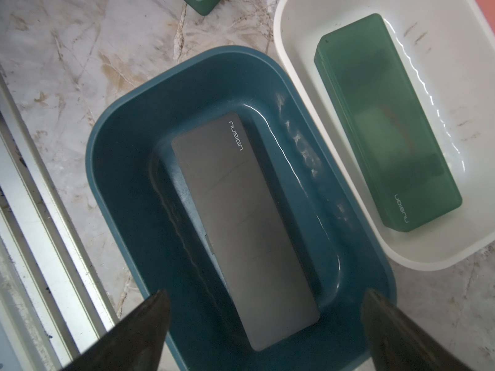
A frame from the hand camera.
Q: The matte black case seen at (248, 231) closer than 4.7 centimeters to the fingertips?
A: Nope.
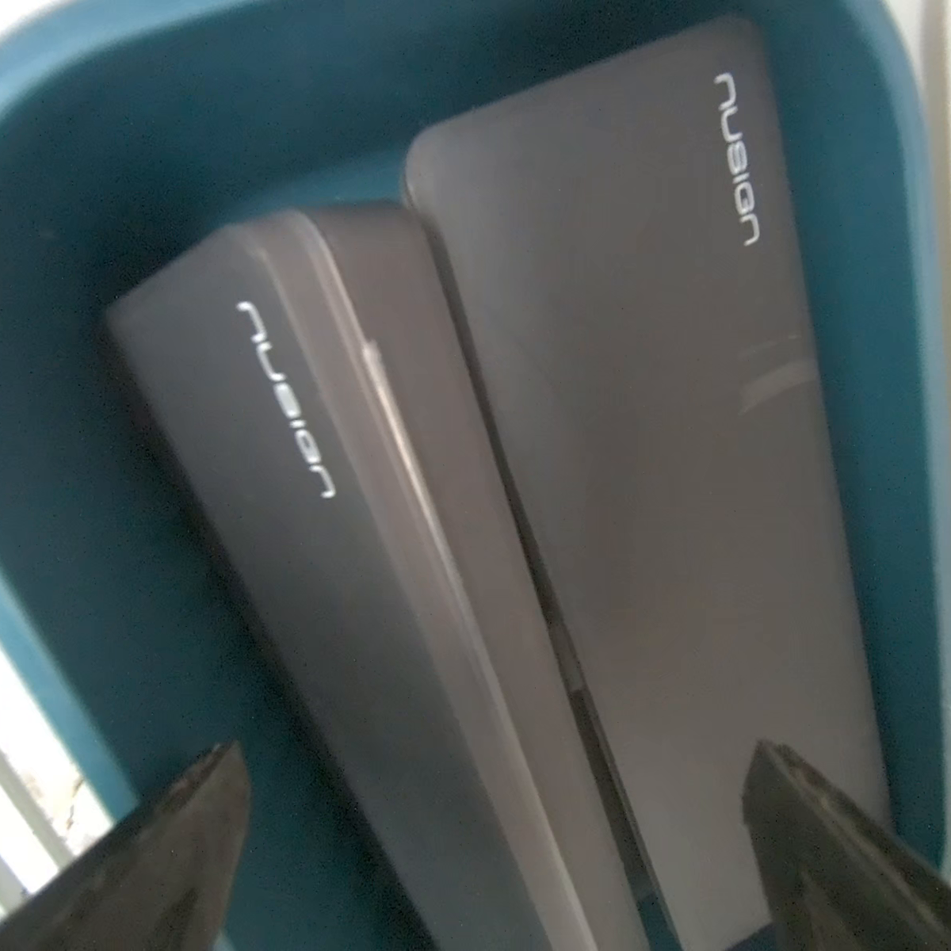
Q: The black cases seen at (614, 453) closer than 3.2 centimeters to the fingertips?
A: Nope.
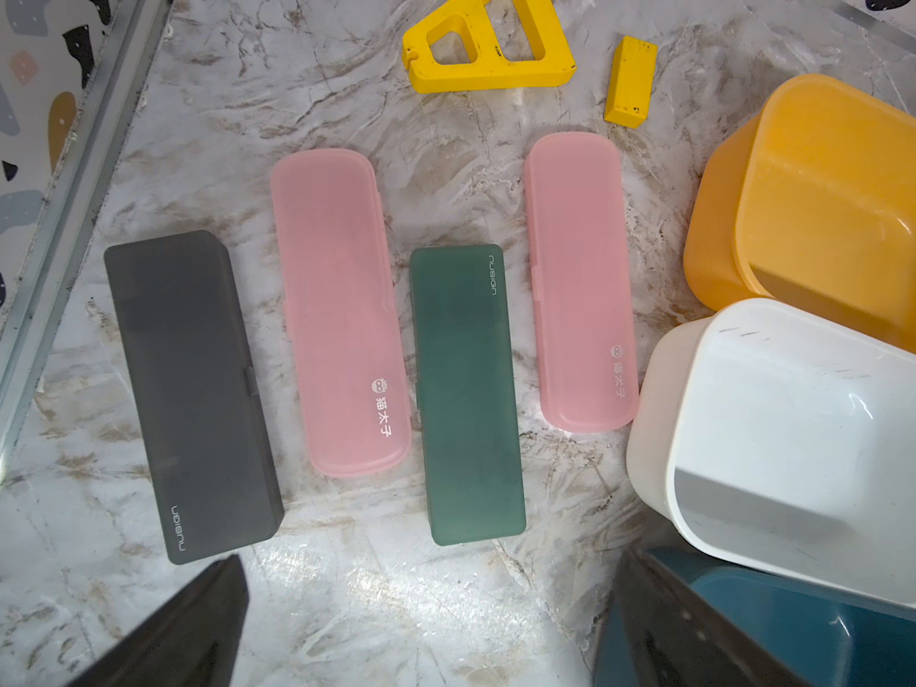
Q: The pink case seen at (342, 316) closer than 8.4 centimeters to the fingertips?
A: Nope.
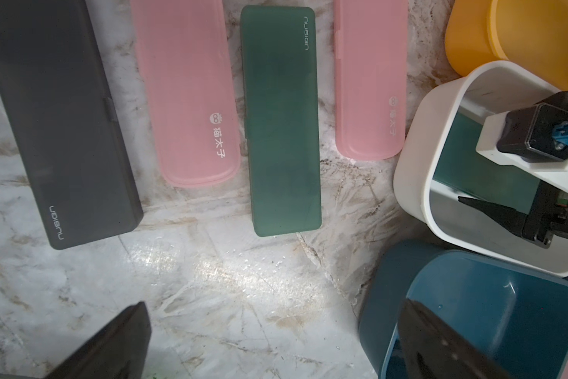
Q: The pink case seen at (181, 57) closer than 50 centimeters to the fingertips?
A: Yep.
